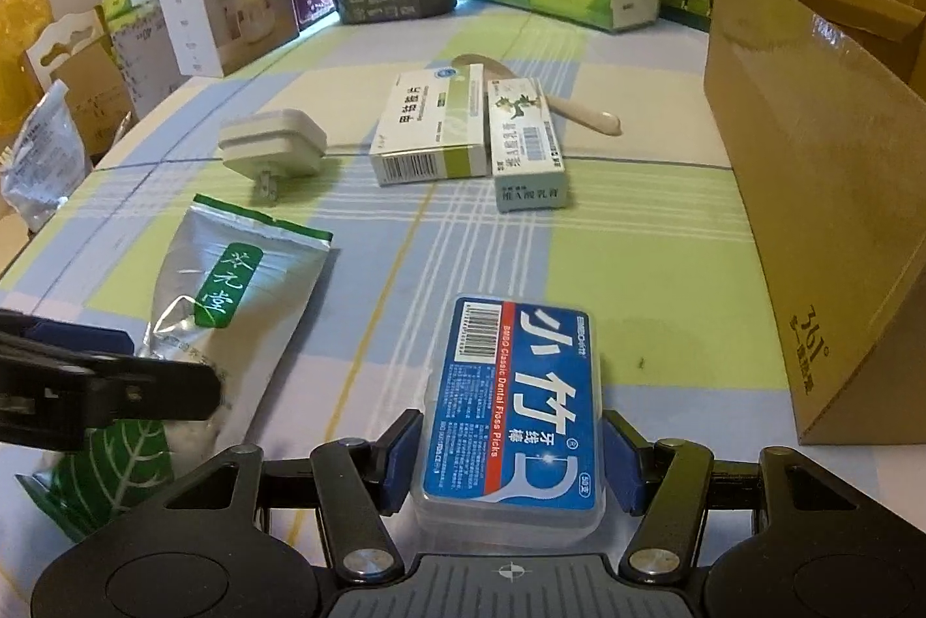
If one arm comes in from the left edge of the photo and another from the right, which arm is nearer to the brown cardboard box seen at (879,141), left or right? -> right
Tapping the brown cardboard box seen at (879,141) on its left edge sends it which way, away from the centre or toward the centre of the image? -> away from the centre
